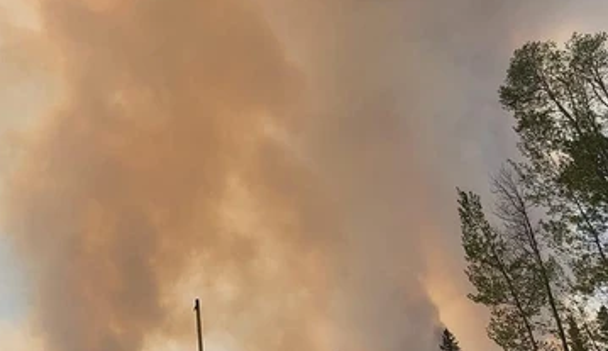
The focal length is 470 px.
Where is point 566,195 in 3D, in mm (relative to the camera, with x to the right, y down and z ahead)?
(8769, 754, 16175)

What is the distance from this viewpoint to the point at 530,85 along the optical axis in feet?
60.2

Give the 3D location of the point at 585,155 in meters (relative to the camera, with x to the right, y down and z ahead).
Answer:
(8.23, -0.53, 14.27)

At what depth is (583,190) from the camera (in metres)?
14.5

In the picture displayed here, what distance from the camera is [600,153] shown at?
46.4 ft

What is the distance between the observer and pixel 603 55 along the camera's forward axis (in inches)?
689

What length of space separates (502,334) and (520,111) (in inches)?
358

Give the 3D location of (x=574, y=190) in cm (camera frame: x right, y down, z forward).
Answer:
(846, 55, 1514)

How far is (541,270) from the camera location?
16900 millimetres

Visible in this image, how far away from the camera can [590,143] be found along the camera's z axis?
14402mm

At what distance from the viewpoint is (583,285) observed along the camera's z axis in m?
15.2

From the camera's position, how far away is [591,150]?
14.3 m

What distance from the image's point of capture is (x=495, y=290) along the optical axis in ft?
64.2

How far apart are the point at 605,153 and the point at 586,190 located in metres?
1.18
